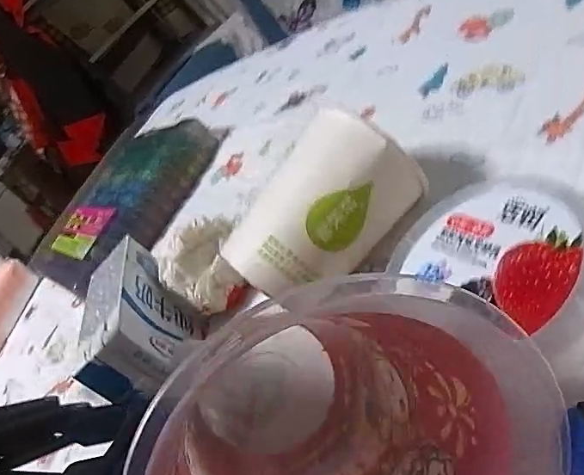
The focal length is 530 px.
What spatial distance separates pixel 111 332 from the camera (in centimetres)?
25.2

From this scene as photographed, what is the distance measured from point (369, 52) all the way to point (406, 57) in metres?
0.06

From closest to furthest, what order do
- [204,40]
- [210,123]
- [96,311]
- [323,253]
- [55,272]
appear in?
[323,253], [96,311], [55,272], [210,123], [204,40]

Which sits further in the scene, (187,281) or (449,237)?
(187,281)

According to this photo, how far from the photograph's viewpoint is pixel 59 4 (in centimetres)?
185.6

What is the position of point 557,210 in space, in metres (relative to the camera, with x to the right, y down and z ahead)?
(0.097, -0.011, 0.178)

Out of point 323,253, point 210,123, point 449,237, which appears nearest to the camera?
point 449,237

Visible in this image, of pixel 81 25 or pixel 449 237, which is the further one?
pixel 81 25

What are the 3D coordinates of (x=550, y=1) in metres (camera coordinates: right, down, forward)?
(0.172, -0.166, 0.308)

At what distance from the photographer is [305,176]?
0.23 metres

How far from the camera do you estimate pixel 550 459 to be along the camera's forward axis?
0.10 m

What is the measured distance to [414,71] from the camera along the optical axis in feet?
1.18

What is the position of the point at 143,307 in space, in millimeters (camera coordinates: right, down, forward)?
(-80, 36, 275)

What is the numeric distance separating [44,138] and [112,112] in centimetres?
32.3

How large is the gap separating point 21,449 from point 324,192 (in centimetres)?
18.0

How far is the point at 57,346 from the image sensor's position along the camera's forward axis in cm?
51.0

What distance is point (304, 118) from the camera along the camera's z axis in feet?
1.41

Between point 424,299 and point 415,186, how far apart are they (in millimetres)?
135

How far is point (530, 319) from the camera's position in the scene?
0.16 m

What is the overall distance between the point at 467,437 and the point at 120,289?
0.21 meters

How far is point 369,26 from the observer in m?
0.48

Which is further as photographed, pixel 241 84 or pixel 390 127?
pixel 241 84

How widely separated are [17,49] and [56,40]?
134mm
